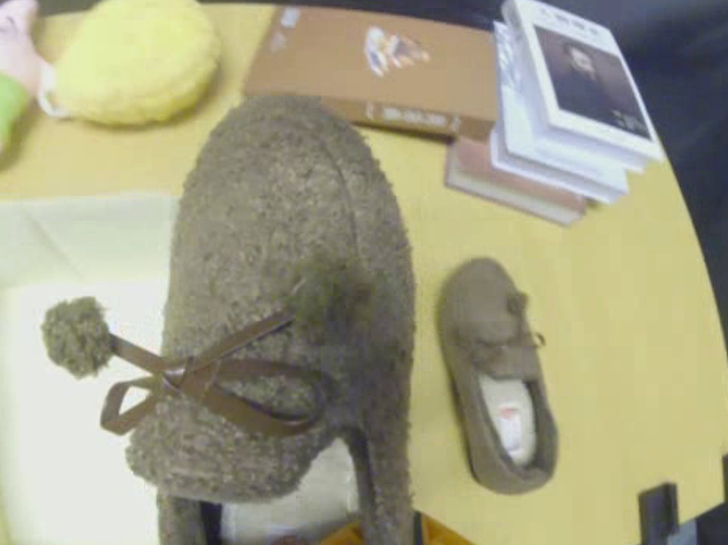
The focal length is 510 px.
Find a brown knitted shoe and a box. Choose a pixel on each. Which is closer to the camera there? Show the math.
Brown knitted shoe: pixel (490, 345), depth ≈ 40.6 cm
Box: pixel (392, 68), depth ≈ 46.8 cm
Comparison: 40.6 < 46.8
Closer: brown knitted shoe
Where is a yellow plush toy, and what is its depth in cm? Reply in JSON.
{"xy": [135, 71], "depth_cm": 34.8}
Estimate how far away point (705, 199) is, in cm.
102.4
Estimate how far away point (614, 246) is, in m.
0.58
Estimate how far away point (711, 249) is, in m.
1.06
